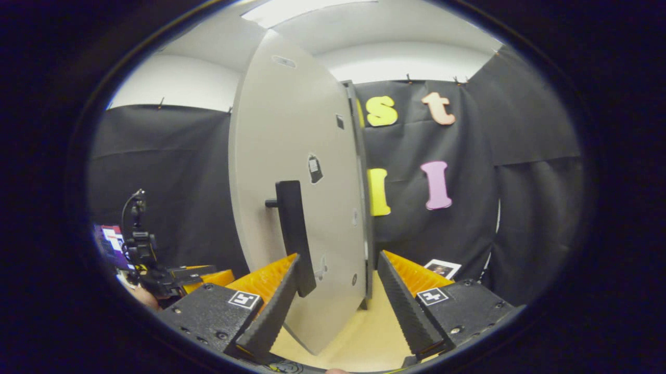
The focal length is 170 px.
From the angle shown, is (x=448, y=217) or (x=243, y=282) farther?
(x=448, y=217)

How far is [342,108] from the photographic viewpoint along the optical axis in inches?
15.15

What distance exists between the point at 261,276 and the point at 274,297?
29 millimetres

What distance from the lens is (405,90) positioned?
0.743m

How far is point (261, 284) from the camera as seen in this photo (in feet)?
0.300

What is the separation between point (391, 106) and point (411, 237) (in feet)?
2.664

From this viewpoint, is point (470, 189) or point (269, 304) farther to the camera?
point (470, 189)

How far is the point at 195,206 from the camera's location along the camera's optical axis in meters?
0.660

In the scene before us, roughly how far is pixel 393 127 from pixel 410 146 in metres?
0.150

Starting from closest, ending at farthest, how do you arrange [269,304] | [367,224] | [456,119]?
[269,304] → [367,224] → [456,119]

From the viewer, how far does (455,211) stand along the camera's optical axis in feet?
2.229

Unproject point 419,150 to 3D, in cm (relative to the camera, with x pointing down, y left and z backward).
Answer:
(-23.4, -43.2, -74.6)

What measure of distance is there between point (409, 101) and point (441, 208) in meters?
0.680

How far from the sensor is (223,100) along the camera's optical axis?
0.960 metres

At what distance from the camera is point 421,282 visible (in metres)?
0.086

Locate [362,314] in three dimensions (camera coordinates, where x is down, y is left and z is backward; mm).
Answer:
(502, -103, -438)

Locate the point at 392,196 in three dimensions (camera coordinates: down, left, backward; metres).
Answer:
(0.031, -0.295, -0.809)

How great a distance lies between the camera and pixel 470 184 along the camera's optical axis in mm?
639

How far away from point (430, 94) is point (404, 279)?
3.384ft

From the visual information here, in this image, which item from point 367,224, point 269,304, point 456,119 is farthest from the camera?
point 456,119

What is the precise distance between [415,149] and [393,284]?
816mm

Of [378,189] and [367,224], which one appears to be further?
[378,189]

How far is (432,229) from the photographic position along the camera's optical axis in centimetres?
72.9
